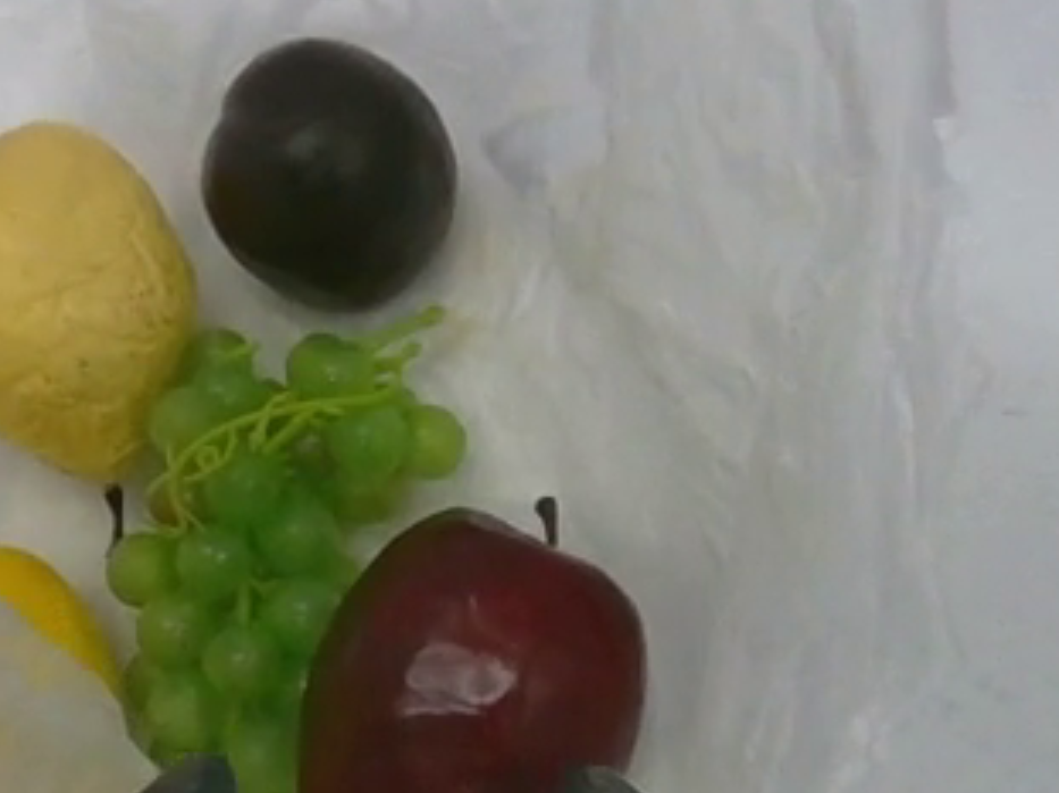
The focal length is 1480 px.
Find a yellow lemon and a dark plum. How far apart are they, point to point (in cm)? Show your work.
Yellow lemon: at (45, 294), depth: about 33.9 cm
Dark plum: at (332, 171), depth: about 35.4 cm
Difference in the image plane: about 7.2 cm
Depth difference = 35.4 - 33.9 = 1.5 cm
Distance = sqrt(difference in the image plane^2 + depth difference^2) = sqrt(7.2^2 + 1.5^2) = 7.4 cm
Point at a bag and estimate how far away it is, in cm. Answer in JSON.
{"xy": [761, 209], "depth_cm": 38.8}
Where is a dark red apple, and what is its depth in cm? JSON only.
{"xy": [475, 692], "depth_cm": 30.1}
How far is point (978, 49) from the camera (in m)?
0.388
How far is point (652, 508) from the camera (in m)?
0.374
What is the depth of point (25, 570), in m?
0.366
